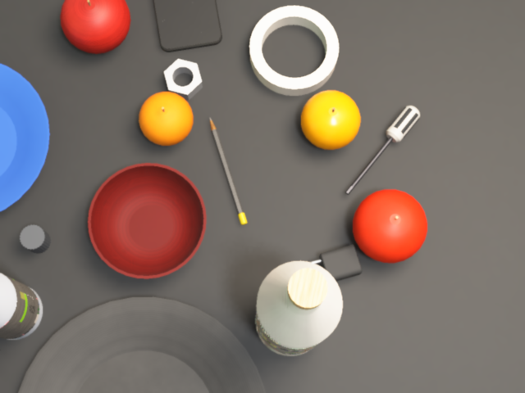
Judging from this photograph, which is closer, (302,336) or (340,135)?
(302,336)

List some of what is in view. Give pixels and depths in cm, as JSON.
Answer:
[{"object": "cap", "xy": [34, 239], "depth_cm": 94.0}, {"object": "nut", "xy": [181, 69], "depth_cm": 100.3}]

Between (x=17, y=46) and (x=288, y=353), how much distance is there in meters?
0.477

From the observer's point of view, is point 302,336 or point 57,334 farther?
point 57,334

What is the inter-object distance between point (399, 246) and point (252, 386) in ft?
0.702

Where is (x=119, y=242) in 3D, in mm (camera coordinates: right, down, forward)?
(-158, 51, 962)

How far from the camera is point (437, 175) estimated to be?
993 millimetres

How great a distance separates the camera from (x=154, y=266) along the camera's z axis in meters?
0.950

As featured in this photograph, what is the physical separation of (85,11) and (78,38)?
32mm

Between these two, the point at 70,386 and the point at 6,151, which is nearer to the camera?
the point at 70,386

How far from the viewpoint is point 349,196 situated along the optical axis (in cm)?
98.6

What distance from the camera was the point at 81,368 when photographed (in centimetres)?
93.2

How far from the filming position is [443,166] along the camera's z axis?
0.995 m

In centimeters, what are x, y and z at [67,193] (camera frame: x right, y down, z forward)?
(-21.9, -0.3, 98.2)

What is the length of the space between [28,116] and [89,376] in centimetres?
29.9

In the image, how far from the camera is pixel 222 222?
977mm

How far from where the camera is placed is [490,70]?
3.352ft

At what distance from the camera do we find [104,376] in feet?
3.064
